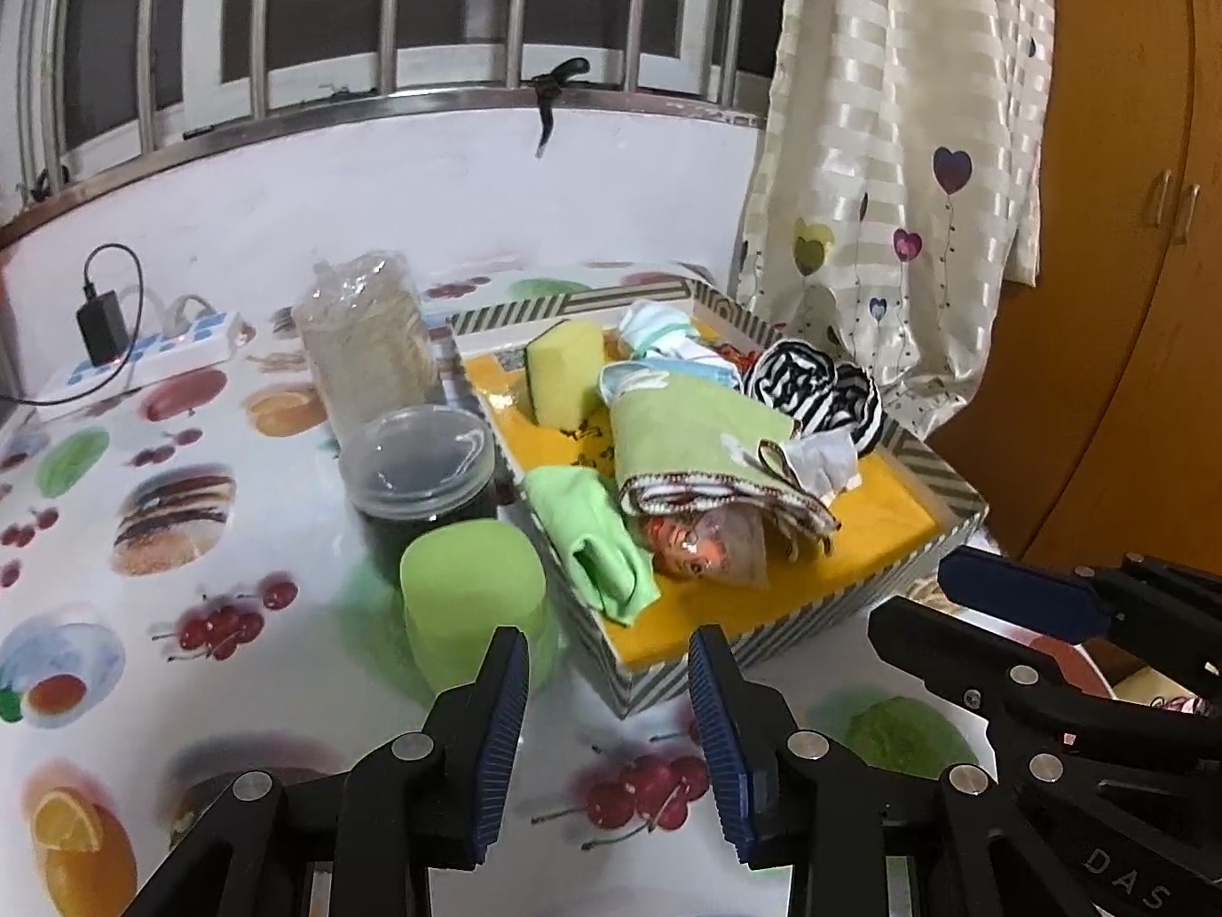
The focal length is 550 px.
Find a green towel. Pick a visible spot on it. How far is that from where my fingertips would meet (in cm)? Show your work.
Where the fingertips would meet: pixel (603, 643), depth: about 13.1 cm
Green towel: pixel (573, 503), depth: about 22.2 cm
Forward = object depth - fingertip depth = 22.2 - 13.1 = 9.1 cm
Right of the fingertips: about -1.2 cm
Down from the fingertips: about -3.4 cm
Distance = sqrt(forward^2 + right^2 + down^2) = sqrt(9.1^2 + (-1.2)^2 + (-3.4)^2) = 9.8 cm
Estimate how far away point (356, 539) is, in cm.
26.5
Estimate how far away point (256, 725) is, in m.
0.180
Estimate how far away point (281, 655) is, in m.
0.208
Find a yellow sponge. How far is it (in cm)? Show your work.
Position in the image: (569, 355)
Edge pixels: (565, 320), (565, 430)
Size in the image = 430 - 320 = 110 px
Physical size: about 6.7 cm
Depth = focal length * physical size / size in the image = 550 * 6.7 / 110 = 33.5 cm
